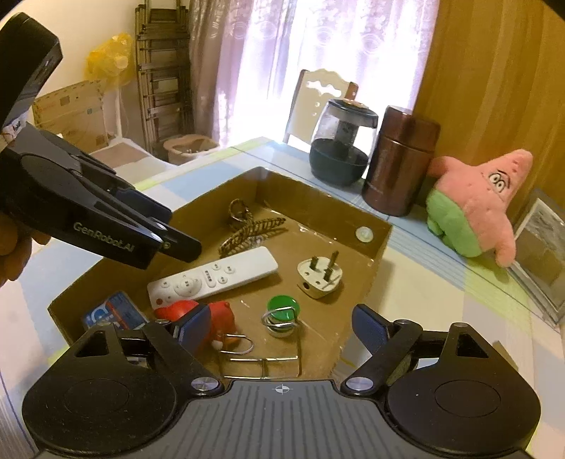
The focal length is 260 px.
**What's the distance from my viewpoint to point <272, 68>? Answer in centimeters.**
134.7 cm

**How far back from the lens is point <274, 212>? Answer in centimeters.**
40.8 cm

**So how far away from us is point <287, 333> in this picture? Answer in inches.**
9.8 in

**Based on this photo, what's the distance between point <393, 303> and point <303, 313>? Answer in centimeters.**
12.0 cm

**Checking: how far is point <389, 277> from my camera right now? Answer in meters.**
0.341 m

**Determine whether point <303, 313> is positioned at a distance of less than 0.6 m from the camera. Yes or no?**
yes

